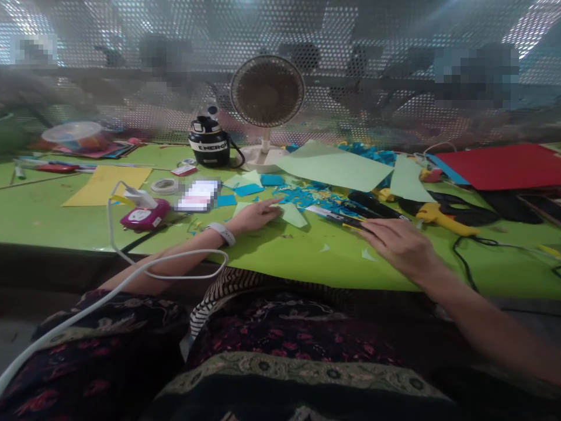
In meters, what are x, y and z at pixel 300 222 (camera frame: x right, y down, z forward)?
(0.040, 0.034, 0.393)

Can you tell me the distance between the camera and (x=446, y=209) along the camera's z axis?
50.1cm

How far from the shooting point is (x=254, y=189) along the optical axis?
50.7cm

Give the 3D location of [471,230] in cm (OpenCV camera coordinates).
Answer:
(38.8, 5.3, 40.6)

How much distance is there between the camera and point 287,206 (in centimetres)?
42.0

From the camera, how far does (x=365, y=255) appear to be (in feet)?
1.163

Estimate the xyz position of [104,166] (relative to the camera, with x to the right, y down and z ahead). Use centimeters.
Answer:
(-56.3, -18.7, 53.7)

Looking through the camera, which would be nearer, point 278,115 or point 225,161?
point 278,115

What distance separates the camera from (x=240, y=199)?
0.469 m

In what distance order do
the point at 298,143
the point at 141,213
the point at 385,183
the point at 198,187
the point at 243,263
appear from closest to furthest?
the point at 243,263 < the point at 141,213 < the point at 198,187 < the point at 385,183 < the point at 298,143

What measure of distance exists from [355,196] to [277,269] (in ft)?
0.911

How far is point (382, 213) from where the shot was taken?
1.391 ft

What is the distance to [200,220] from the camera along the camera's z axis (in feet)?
1.306

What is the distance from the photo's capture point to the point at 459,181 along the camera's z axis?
0.594m

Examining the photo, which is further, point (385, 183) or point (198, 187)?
point (385, 183)

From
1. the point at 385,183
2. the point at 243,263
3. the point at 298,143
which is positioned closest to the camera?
the point at 243,263

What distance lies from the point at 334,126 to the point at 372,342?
42.94 inches

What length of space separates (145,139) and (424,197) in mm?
1001

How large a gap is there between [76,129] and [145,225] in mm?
597

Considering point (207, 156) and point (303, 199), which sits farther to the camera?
point (207, 156)

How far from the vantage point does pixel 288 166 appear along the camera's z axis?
1.892 ft

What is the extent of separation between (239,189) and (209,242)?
0.254 meters

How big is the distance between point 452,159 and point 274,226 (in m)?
0.714
